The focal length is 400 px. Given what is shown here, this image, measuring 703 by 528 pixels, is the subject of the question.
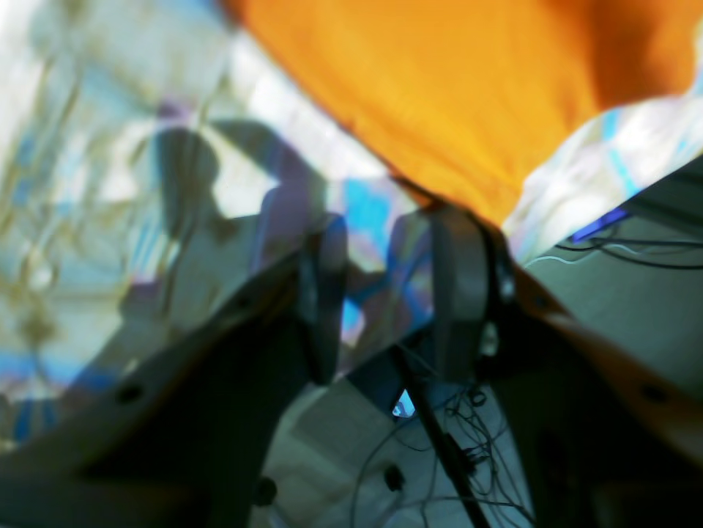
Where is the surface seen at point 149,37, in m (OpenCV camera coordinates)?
(-0.041, -0.046, 0.087)

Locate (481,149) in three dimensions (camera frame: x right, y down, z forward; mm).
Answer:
(37, -32, 109)

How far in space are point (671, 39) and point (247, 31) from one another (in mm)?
119

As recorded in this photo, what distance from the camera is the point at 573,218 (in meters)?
0.124

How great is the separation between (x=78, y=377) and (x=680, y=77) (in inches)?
7.73

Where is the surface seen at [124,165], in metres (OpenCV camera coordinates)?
(-0.051, -0.022, 0.097)

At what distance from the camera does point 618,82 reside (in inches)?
4.26

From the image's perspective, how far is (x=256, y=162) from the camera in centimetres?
10.0

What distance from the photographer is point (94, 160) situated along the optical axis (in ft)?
0.314

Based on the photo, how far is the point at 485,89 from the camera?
4.04 inches

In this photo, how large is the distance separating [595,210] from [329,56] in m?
0.097

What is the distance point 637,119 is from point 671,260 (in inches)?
52.90

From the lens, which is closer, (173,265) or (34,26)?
(34,26)

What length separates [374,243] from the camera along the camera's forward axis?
0.114 m

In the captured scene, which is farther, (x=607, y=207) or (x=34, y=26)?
(x=607, y=207)

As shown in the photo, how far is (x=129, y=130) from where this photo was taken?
9.4cm

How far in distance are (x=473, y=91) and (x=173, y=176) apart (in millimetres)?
78

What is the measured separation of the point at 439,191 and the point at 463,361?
51 millimetres

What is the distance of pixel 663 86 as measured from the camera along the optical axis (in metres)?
0.111

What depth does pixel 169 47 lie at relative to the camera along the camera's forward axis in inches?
3.47

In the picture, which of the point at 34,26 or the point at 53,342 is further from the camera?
the point at 53,342
